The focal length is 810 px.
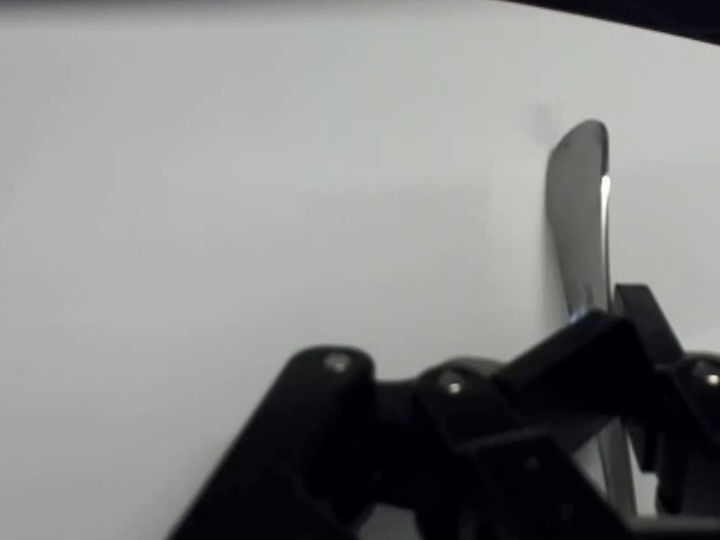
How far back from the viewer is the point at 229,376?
0.161m

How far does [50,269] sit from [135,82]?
0.043 meters

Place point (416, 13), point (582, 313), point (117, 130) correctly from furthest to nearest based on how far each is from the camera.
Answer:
point (416, 13) > point (117, 130) > point (582, 313)

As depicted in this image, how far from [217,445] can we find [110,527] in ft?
0.073

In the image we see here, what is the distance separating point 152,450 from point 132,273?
34 mm

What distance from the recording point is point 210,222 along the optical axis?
0.169m

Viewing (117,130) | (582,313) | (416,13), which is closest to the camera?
(582,313)

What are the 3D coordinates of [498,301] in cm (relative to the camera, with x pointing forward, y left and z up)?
(17.6, -3.0, -0.7)

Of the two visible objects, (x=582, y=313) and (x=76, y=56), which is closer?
(x=582, y=313)

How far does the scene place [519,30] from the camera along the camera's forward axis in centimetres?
19.7

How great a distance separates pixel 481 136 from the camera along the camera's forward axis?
18.7cm

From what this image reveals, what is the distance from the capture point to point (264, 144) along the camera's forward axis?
0.577ft

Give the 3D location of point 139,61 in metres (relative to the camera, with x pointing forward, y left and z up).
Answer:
(0.176, 0.045, 0.044)

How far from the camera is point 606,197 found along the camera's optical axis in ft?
0.577

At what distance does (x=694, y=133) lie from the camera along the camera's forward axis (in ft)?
0.654

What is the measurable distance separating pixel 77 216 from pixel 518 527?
108 mm

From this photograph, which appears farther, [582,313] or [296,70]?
[296,70]

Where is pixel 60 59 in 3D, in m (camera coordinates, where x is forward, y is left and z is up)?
(0.172, 0.060, 0.043)

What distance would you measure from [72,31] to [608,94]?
0.404 ft

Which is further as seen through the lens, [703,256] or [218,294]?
[703,256]

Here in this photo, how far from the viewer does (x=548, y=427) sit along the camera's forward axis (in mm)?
121

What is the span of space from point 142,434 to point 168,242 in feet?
0.122

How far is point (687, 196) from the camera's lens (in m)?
0.194
